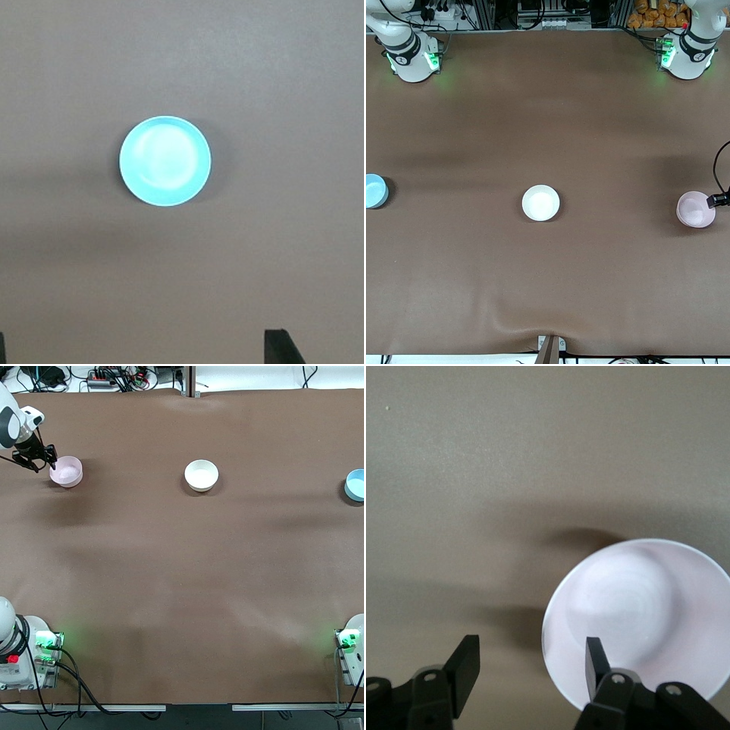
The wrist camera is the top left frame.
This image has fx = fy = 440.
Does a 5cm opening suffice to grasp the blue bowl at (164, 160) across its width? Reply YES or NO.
NO
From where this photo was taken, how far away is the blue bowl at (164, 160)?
approximately 59.9cm
